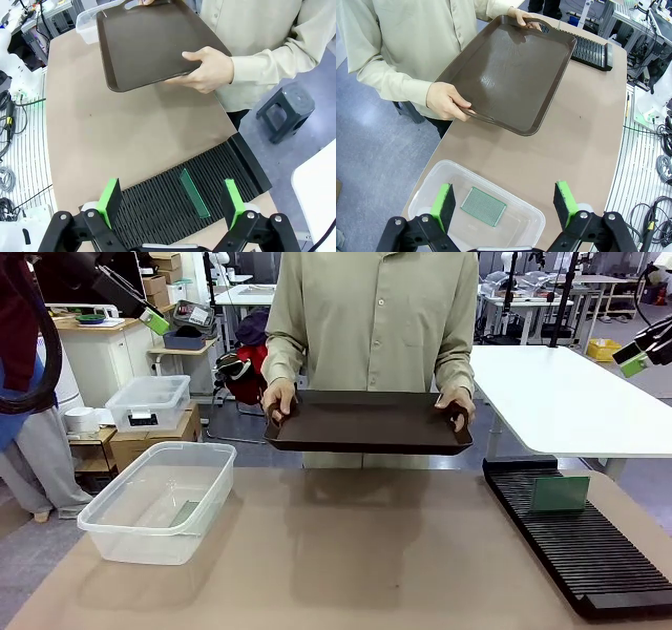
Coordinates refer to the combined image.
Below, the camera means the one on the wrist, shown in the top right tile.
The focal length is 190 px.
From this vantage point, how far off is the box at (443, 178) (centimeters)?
roughly 54.5 cm
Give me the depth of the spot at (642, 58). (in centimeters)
roughly 164.8 cm
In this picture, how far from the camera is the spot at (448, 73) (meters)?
roughly 0.490 m
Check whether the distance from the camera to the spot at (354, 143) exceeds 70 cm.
yes
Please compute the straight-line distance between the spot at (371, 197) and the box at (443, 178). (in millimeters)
roughly 1315 mm
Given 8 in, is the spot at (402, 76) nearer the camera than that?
no
